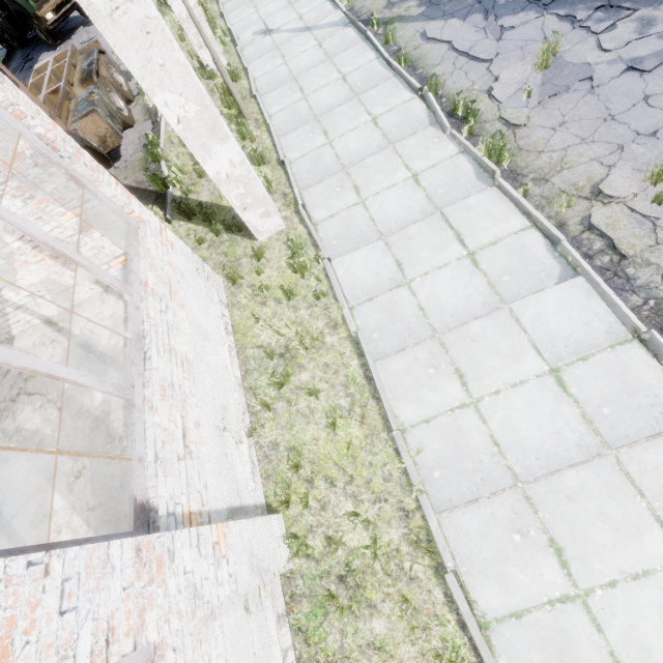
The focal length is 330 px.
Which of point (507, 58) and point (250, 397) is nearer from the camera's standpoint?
point (250, 397)

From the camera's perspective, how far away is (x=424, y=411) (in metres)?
4.28

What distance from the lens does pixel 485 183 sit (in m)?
5.44

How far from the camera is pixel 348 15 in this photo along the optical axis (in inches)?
344

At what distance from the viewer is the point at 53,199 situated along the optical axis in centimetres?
399

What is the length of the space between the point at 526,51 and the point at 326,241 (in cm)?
544

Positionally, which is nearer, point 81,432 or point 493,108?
point 81,432

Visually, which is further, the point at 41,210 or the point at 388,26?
the point at 388,26

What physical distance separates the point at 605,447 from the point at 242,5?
52.4ft

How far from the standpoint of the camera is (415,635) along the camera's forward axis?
3186 mm

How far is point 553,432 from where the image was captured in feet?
12.4

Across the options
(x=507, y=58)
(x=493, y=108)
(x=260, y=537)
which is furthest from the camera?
(x=507, y=58)

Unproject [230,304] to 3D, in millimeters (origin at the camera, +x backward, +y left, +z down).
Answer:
(-6027, 1836, -499)

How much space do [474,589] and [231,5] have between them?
1727cm

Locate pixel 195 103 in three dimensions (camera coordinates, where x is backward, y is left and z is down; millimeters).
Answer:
(-4270, 1755, -2942)

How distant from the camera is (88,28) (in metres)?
15.6

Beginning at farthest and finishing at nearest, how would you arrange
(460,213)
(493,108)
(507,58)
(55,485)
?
(507,58) → (493,108) → (460,213) → (55,485)

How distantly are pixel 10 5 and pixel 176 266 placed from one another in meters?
20.4

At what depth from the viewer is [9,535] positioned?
156 inches

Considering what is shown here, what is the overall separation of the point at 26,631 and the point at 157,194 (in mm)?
8716

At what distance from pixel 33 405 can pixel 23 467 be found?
2.83 ft

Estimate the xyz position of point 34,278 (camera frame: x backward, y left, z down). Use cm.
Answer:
(-479, 429, -77)

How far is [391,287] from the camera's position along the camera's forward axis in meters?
5.16
